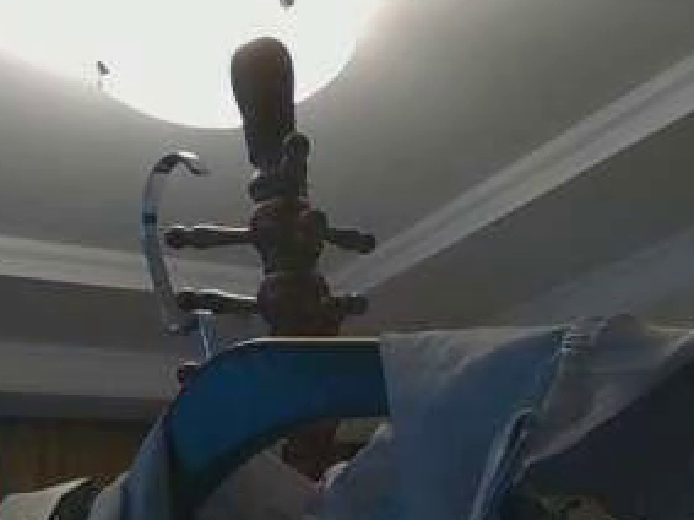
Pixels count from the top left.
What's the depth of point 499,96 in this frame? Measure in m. 3.23 m or so.
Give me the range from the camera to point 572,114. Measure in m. Looks like 3.41 m.
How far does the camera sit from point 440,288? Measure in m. Its depth is about 4.59 m.
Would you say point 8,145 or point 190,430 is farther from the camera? Point 8,145 is more distant.
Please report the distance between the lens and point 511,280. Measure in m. 4.61 m.
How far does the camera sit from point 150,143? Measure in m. Approximately 3.13 m.
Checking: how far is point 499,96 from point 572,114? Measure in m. It comes to 0.33 m.
